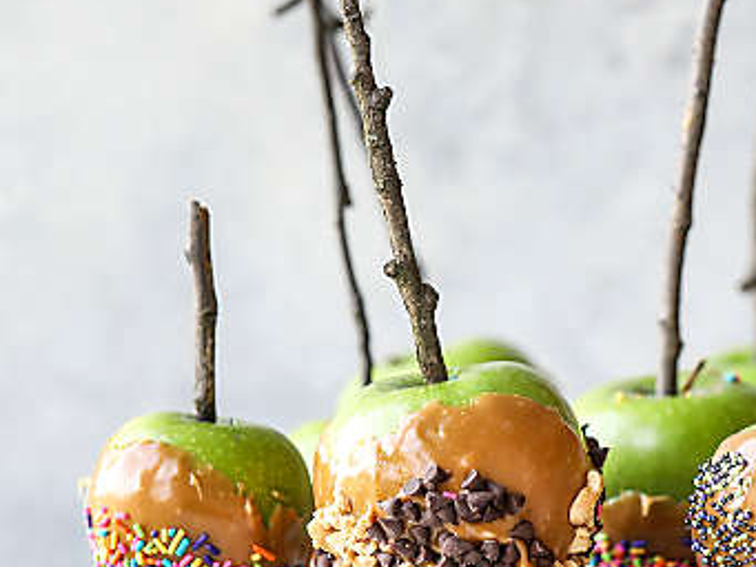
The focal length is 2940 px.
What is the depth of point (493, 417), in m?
0.847
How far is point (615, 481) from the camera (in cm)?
91.8
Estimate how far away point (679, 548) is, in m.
0.913
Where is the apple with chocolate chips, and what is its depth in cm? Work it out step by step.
Location: (457, 506)
Opposite edges: (315, 486), (597, 523)
Size in the image = sqrt((597 - 315)**2 + (523 - 486)**2) = 284 px
Real size ~ 8.2 cm
Depth = focal length * real size / size in the image = 2940 * 8.2 / 284 = 84.9 cm
